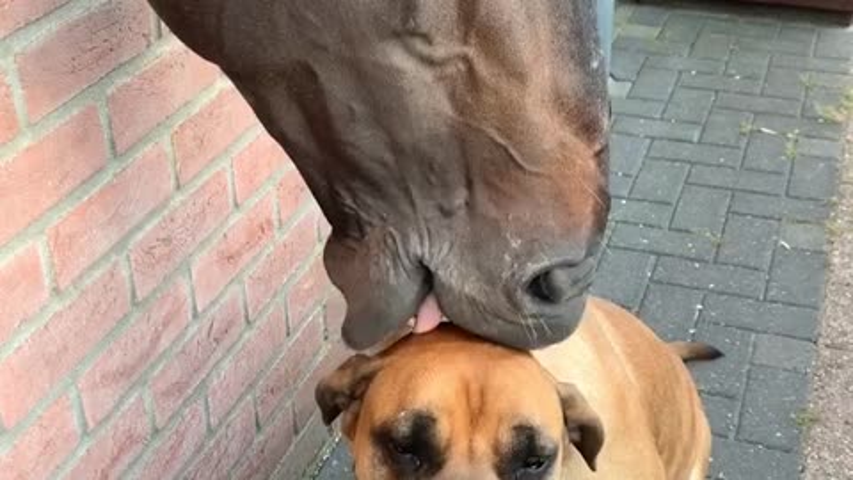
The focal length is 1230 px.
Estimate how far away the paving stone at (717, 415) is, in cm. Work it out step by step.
Endpoints: (719, 395), (719, 435)
True size ~ 11.4 cm
Size in pixels = 435 - 395 = 40 px
Depth = focal length * true size / size in pixels = 1230 * 11.4 / 40 = 350.6 cm
